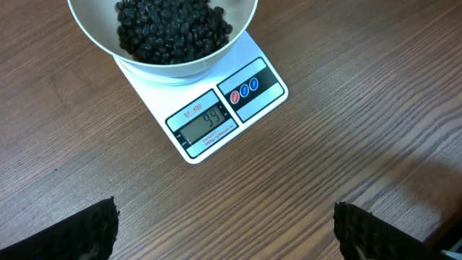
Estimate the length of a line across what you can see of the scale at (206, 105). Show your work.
Real size: about 14.9 cm
Edges: (153, 114), (254, 42)
Apparent size = sqrt((254 - 153)^2 + (114 - 42)^2) = 124 px
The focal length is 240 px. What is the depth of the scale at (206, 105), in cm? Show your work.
Depth = focal length * real size / apparent size = 240 * 14.9 / 124 = 28.8 cm
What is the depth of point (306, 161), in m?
0.295
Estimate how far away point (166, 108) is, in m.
0.267
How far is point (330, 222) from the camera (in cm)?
28.6
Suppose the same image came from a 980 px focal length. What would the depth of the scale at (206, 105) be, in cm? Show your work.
Depth = focal length * real size / apparent size = 980 * 14.9 / 124 = 117.8 cm
